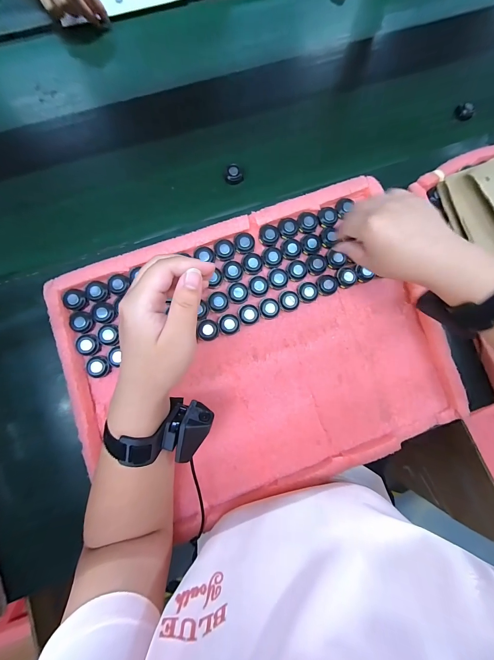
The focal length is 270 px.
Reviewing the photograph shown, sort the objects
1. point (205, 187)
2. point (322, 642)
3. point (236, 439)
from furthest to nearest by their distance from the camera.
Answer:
point (205, 187) > point (236, 439) > point (322, 642)

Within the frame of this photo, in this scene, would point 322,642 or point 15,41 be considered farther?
point 15,41

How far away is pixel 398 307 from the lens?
0.403 metres

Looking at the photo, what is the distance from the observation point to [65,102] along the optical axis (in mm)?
441

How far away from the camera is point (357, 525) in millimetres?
250

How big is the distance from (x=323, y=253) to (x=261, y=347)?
16.9 centimetres

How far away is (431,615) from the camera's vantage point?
0.183 meters

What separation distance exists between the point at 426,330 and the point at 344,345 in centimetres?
12.3

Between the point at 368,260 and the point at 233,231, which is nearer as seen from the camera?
the point at 368,260

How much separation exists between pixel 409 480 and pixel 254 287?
0.826 meters

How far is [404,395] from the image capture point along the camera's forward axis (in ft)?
1.287

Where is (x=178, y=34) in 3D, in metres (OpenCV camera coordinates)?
(-0.126, -0.540, 0.492)

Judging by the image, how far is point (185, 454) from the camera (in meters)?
0.277

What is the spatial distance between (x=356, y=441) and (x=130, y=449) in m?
0.295

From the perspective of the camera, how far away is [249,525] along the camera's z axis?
0.274 meters

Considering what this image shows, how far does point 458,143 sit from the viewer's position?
455 mm

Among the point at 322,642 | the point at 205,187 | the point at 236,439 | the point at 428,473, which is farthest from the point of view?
the point at 428,473

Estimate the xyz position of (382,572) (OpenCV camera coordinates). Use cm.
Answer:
(10.8, 19.3, 21.3)

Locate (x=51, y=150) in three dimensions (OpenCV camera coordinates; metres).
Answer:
(-0.323, -0.296, 0.442)

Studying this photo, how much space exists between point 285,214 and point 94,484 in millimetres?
407

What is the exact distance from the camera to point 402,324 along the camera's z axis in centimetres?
39.9

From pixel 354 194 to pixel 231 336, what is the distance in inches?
10.95
